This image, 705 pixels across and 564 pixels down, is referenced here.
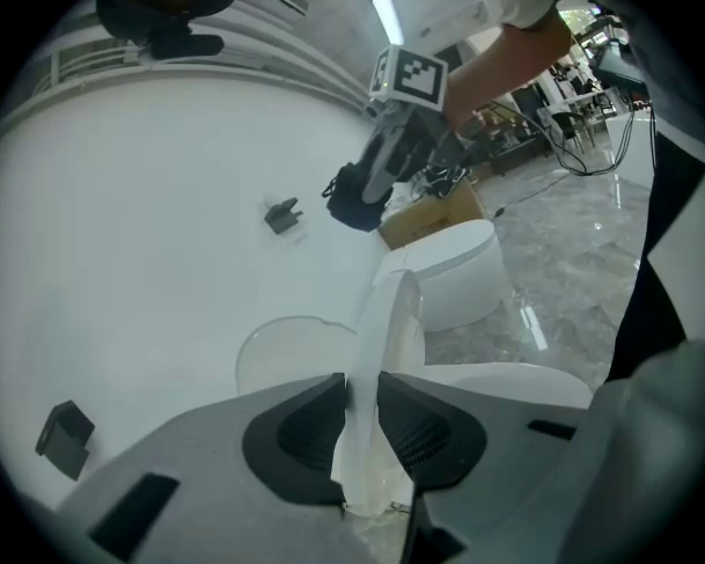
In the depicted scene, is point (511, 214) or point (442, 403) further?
point (511, 214)

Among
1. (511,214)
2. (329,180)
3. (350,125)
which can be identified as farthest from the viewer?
(350,125)

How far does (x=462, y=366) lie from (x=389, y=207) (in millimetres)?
1561

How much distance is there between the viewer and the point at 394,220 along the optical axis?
139.3cm

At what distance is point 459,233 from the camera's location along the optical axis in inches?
32.52

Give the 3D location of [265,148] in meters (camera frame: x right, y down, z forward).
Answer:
(-0.522, -0.799, 0.851)

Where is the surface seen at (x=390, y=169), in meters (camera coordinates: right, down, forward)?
(0.043, -0.129, 0.179)

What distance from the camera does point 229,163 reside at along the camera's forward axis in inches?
25.99

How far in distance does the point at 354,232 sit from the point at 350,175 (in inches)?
41.31

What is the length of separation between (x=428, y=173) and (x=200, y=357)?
6.091 ft

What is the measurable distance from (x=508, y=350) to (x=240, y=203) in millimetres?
1408

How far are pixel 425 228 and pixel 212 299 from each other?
141.4cm

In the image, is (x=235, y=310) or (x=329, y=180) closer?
(x=235, y=310)

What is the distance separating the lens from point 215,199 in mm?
582

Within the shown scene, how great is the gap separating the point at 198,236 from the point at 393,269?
0.906 meters

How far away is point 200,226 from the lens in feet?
1.707

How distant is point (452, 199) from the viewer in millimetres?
1096

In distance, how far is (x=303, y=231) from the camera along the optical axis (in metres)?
0.883

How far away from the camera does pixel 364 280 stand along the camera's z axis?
1.117m

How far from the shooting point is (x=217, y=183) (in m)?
0.597

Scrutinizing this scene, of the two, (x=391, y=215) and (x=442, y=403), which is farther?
(x=391, y=215)

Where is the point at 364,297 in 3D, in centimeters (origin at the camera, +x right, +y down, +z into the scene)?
(7.1, 9.2, 106.3)

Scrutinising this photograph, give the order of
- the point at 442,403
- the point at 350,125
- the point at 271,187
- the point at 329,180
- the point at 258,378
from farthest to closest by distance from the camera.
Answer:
the point at 350,125, the point at 329,180, the point at 271,187, the point at 258,378, the point at 442,403
